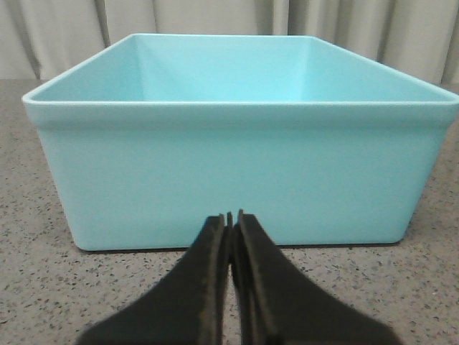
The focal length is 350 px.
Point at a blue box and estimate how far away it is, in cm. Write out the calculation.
Pixel: (237, 165)
Opposite edges: (42, 144), (445, 134)
Apparent size = sqrt((445 - 42)^2 + (144 - 134)^2) = 403 px
Physical size: about 22.1 cm
Depth = focal length * physical size / apparent size = 350 * 22.1 / 403 = 19.2 cm
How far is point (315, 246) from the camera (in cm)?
23.8
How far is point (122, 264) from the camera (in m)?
0.22
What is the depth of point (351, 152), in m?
0.20
